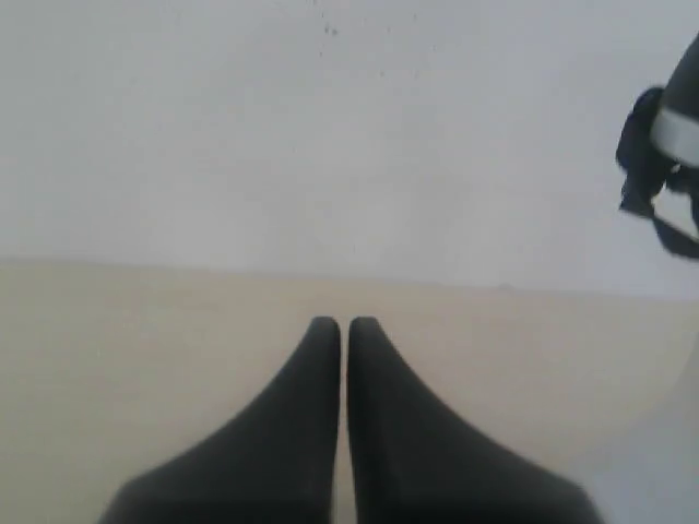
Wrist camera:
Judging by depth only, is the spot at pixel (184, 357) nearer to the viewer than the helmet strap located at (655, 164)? No.
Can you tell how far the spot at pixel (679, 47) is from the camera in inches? 24.5 inches.
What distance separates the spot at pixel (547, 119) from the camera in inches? 25.0 inches.
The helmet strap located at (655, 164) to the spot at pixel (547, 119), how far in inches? 14.2 inches.
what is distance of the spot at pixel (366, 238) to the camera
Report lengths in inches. 26.0 inches.
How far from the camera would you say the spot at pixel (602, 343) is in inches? 23.8 inches.
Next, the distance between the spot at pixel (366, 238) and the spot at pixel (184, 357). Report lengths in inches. 10.5 inches.
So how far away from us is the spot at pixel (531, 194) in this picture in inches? 26.2 inches.
